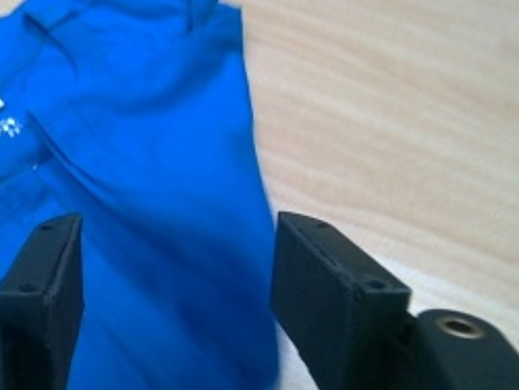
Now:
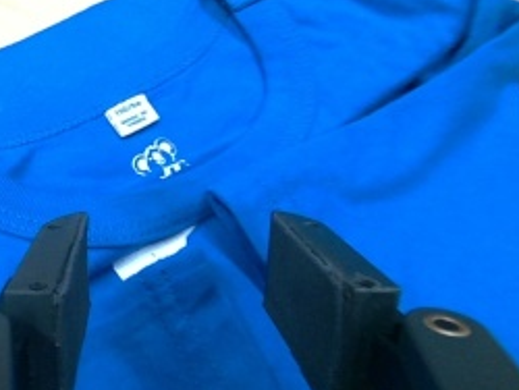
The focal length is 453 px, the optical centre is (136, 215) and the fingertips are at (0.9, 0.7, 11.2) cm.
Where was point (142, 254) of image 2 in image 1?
[0, 185]
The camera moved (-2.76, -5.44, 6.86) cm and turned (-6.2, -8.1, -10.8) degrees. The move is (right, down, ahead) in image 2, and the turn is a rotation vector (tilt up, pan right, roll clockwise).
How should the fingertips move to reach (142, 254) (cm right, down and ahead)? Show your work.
Same point in image 1: (0, 185)
Lens distortion: small
Corrected for the turn = (0, 185) rotated by (6.2, 8.1, 10.8) degrees = (78, 118)
Parallax in y = 118 - 254 = -136 px
Pixels from centre = 118 - 215 = -97 px
Depth = (focal length * move down - pixels from centre * move ahead) / parallax = (453 * (-5.44) - (-97) * 6.86) / (-136) = (-2464.32 - (-665.42)) / (-136) = -1798.9 / (-136) = 13.2 cm
Right of the camera = (x - centre x) * depth / focal length = (142 - 136) * 13.2 / 453 = 0.2 cm
Down from the camera = (y - centre y) * depth / focal length = (254 - 215) * 13.2 / 453 = 1.1 cm
Offset = (right, down, depth) - fingertips = (0.2, 1.1, 13.2) - (0.9, 0.7, 11.2) = (-0.7, 0.4, 2.0) cm
Would closing now pinch that exact spot? no
